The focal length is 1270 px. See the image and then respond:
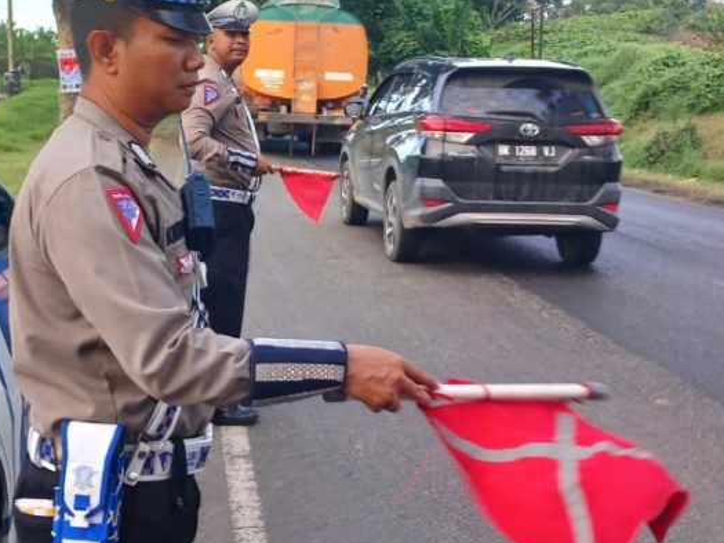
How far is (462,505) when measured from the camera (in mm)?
5279

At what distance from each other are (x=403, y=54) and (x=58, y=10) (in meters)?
14.5

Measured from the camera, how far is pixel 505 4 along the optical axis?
51854 mm

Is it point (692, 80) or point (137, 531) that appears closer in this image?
point (137, 531)

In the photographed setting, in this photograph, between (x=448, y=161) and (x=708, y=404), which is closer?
(x=708, y=404)

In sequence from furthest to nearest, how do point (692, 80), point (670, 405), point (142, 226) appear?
point (692, 80)
point (670, 405)
point (142, 226)

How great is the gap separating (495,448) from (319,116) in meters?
23.3

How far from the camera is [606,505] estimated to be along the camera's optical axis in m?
2.47

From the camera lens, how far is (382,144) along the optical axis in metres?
11.8

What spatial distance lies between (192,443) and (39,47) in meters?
73.9

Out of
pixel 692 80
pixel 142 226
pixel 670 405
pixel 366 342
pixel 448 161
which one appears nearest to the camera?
pixel 142 226

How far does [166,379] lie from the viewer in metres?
2.11

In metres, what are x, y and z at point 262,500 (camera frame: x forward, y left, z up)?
(5.31, 0.41, -0.94)

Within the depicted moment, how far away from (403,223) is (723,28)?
74.0 ft

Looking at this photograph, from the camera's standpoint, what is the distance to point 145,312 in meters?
2.10

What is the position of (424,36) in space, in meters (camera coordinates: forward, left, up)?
(35.71, -1.76, 6.67)

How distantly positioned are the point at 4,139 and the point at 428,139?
1782cm

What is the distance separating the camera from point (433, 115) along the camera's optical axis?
10.4m

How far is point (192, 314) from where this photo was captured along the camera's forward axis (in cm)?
233

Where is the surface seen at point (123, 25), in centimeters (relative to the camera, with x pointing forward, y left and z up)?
(235, 45, 46)

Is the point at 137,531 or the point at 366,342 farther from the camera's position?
the point at 366,342

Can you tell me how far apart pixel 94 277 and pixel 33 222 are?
20 centimetres

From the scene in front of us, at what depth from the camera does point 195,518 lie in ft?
7.99
